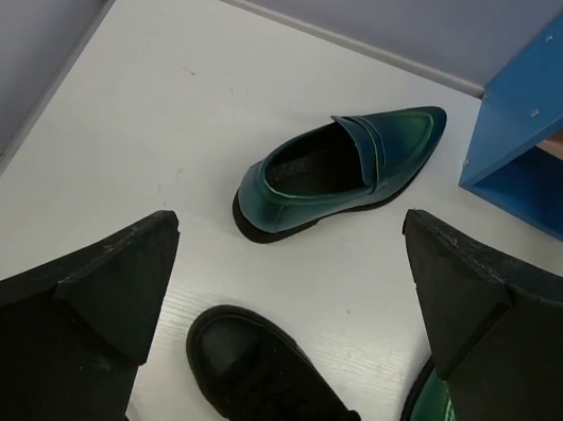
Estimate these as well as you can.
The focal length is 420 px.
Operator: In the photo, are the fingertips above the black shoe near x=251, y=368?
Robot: yes
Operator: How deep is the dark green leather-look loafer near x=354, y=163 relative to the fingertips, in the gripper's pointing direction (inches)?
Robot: 8.4 in
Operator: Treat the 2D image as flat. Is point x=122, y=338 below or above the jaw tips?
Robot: below
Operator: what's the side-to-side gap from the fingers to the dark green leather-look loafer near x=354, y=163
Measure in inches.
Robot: 2.3 in to the right
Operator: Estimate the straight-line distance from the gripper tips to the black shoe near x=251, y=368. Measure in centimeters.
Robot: 26.1 cm
